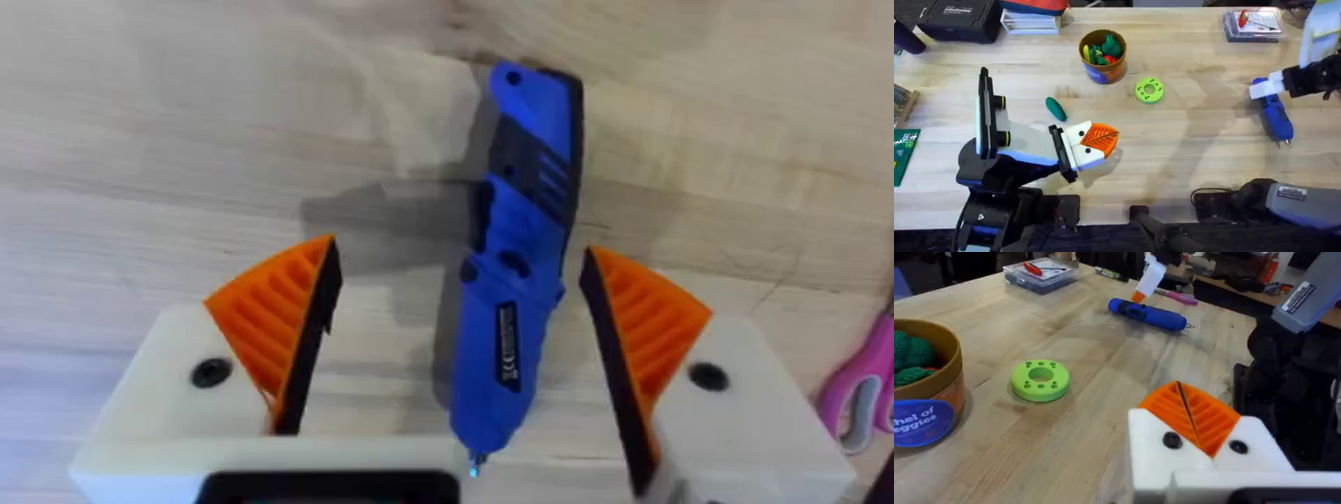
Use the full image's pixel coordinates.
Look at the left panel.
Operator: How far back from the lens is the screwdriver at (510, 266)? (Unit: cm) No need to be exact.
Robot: About 24 cm.
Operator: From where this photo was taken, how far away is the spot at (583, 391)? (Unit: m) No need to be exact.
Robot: I'd say 0.31 m.
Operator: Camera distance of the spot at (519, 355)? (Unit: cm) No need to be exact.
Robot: Close to 25 cm.
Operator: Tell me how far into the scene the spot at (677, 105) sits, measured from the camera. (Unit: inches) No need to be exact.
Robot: Maybe 11 in.
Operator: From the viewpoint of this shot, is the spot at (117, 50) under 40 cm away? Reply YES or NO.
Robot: YES
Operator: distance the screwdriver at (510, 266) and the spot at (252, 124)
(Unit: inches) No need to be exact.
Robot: Straight line: 6 in.
